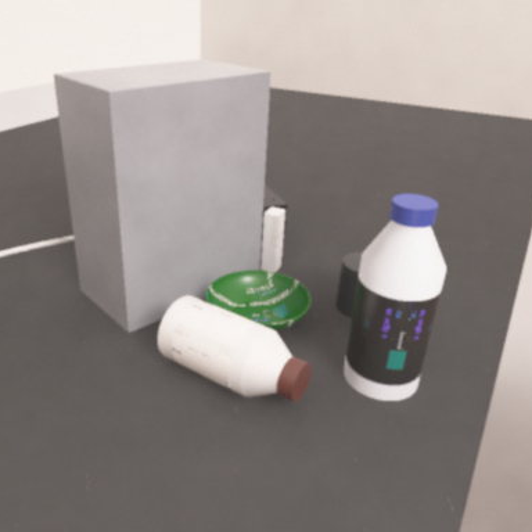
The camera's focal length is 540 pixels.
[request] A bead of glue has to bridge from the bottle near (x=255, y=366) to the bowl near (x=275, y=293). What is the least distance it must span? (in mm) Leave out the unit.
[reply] 8
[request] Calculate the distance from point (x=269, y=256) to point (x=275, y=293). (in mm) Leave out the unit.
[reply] 63
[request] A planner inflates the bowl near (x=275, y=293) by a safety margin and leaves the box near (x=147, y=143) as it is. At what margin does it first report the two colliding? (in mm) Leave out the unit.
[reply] 6
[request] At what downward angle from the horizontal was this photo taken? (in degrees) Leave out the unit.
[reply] 28
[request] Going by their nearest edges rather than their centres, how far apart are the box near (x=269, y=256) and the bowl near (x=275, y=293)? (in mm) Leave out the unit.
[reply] 44
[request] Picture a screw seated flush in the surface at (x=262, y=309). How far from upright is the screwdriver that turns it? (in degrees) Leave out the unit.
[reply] 1
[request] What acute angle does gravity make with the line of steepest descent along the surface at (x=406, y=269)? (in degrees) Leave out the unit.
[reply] 29
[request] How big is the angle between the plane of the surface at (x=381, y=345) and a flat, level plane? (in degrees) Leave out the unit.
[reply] 90
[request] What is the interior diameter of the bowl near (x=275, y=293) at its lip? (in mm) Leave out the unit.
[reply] 95
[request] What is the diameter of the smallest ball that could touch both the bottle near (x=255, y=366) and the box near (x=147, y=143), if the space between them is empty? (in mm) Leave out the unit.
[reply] 45
